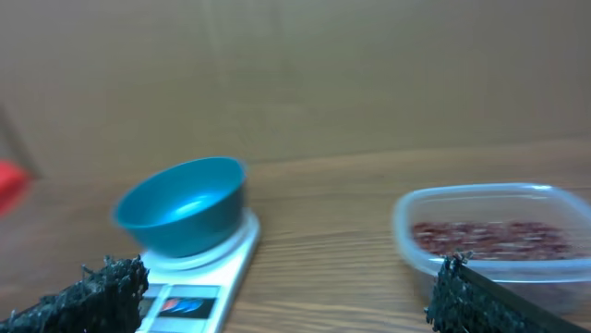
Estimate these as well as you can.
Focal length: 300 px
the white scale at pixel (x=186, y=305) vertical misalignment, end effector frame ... Down 19.5 cm
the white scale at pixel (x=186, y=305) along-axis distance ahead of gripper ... 15.3 cm
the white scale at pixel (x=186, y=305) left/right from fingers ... Left 11.4 cm
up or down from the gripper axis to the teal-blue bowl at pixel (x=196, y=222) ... Down
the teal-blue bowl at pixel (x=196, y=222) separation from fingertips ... 25.2 cm
